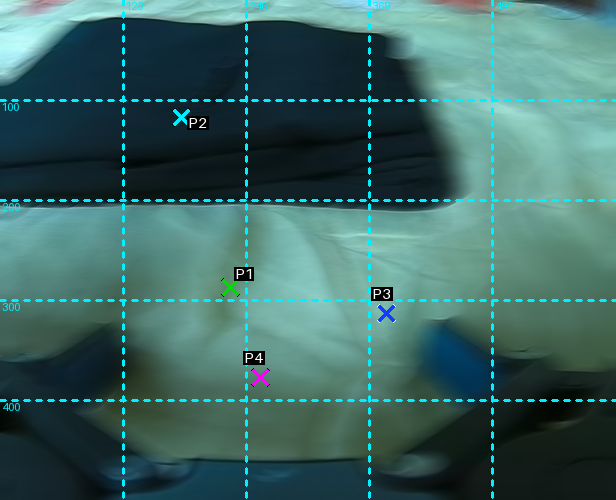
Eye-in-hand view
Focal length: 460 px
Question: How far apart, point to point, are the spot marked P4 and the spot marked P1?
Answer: ~4.0 centimeters

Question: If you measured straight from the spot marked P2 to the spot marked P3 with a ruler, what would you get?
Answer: ~13.0 centimeters

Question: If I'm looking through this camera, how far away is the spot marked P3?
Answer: ~16.3 centimeters

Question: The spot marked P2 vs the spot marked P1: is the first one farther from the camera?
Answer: Yes

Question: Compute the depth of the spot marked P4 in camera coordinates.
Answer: ~14.2 centimeters

